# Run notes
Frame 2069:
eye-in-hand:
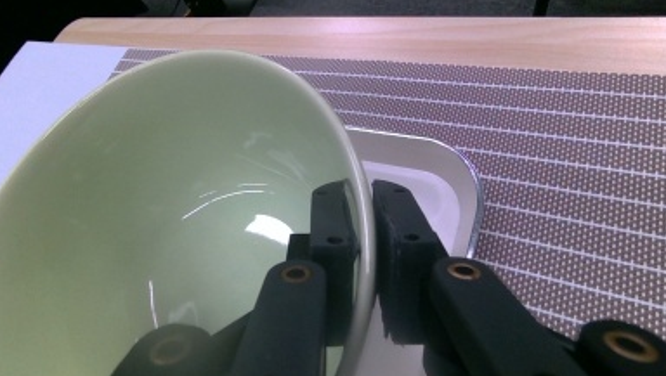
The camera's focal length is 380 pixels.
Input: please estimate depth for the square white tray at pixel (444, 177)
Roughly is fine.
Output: around 17 centimetres
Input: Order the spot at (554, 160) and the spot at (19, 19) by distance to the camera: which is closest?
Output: the spot at (554, 160)
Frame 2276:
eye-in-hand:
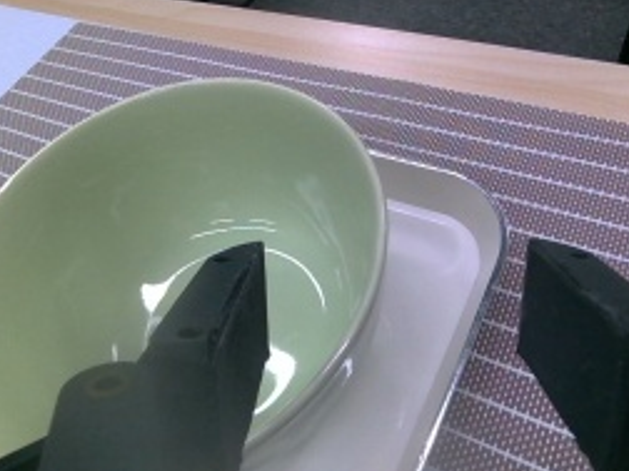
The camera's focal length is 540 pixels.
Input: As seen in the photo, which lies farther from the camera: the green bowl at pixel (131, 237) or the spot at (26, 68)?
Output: the spot at (26, 68)
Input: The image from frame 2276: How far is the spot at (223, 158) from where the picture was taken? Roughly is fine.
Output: around 18 centimetres
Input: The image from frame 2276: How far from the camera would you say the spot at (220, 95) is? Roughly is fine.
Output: around 17 centimetres
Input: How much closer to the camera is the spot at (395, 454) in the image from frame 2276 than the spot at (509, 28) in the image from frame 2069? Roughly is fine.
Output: 7 centimetres
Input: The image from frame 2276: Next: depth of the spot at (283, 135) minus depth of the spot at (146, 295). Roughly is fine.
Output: around -3 centimetres
